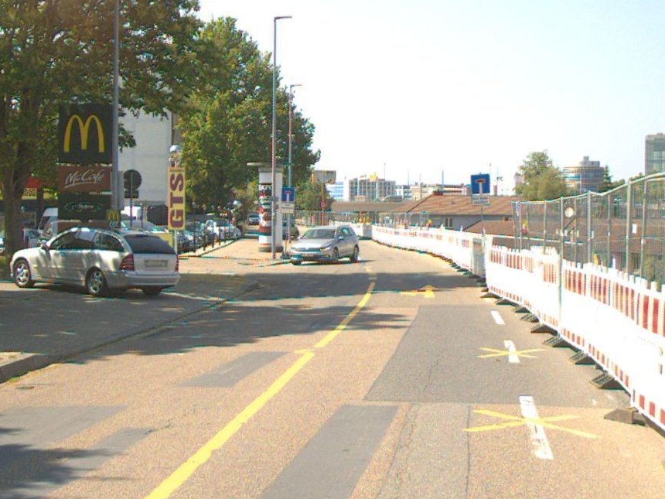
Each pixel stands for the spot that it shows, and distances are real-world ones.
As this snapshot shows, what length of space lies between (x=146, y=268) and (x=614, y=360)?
1514 centimetres

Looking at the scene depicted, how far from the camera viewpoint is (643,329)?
10169 mm

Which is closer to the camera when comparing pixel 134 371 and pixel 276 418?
pixel 276 418

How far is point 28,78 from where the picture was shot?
1218 inches

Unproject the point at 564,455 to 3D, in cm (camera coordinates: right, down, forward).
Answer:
(158, 133, 854)

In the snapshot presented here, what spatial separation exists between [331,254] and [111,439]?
135 ft

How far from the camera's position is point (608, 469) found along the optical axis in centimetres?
805

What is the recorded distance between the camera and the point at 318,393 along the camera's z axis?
11559 mm

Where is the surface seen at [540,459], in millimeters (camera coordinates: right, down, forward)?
(1383, 1327, 8360)

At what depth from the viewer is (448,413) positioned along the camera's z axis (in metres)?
10.4

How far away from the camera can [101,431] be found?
963 cm

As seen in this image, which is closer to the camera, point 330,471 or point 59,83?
point 330,471

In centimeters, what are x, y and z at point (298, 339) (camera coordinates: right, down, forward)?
(-47, 121, 1766)

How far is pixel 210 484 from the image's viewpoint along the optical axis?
7600mm

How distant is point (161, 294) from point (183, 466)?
19480 mm

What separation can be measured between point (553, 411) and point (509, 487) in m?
3.24

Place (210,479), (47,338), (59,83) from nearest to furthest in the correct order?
(210,479) < (47,338) < (59,83)

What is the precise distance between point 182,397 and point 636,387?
13.4ft

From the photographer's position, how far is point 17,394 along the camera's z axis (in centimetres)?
1213

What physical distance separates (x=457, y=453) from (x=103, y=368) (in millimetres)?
6673

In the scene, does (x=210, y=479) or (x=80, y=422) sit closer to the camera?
(x=210, y=479)

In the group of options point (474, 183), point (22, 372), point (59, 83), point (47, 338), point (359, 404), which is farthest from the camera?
point (474, 183)

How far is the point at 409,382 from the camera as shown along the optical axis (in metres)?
12.3
